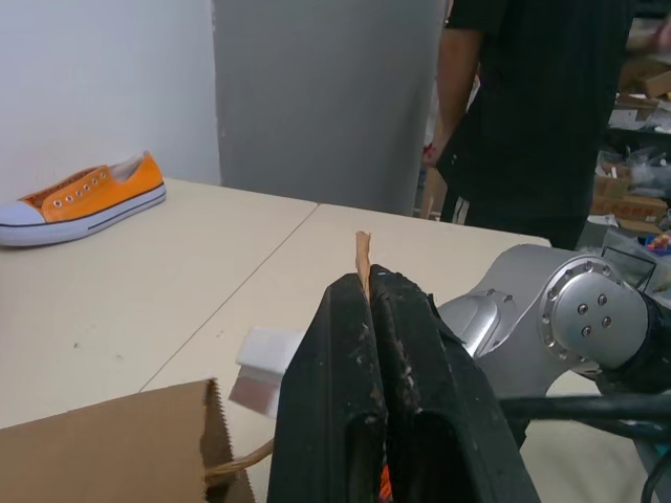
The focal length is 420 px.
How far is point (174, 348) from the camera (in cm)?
40.7
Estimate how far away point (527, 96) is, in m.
0.867
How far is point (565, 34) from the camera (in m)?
0.834
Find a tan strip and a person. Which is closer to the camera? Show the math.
Tan strip: pixel (363, 248), depth ≈ 10.4 cm
Person: pixel (545, 106), depth ≈ 86.8 cm
Comparison: 10.4 < 86.8
Closer to the camera: tan strip
